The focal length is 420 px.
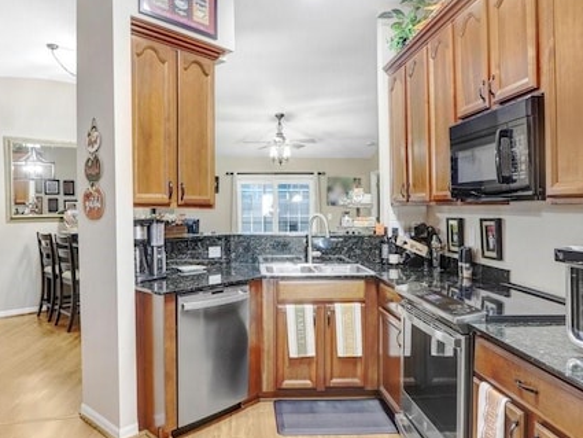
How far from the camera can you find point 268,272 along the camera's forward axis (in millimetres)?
2996

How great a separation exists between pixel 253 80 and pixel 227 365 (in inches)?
143

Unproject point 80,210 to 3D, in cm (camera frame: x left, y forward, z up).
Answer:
(132, 254, 5)

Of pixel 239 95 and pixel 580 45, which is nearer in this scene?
pixel 580 45

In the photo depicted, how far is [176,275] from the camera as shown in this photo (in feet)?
9.20

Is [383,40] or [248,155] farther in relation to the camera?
[248,155]

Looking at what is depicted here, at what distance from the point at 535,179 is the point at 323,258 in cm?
202

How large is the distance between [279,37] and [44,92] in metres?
3.13

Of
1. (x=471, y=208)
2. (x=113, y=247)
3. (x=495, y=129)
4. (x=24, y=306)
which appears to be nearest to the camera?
(x=495, y=129)

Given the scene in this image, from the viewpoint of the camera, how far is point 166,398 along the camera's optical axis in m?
2.41

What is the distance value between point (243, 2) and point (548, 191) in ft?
8.40

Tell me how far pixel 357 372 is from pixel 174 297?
1.39 m

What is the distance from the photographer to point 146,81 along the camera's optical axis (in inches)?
96.9

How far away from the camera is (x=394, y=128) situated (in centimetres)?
320

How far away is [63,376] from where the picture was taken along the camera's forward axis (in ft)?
10.6

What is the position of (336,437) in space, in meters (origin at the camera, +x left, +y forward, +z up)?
(-0.25, 2.62, -1.28)

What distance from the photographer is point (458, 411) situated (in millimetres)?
1885

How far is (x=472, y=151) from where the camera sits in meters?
2.17

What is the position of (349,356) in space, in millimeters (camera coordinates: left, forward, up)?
(-376, 2969, -917)

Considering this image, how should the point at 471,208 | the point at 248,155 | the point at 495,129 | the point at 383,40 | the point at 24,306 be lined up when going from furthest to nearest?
the point at 248,155
the point at 24,306
the point at 383,40
the point at 471,208
the point at 495,129

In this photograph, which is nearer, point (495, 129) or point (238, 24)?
point (495, 129)

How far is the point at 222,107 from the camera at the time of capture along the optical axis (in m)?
6.32

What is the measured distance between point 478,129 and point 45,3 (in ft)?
10.6
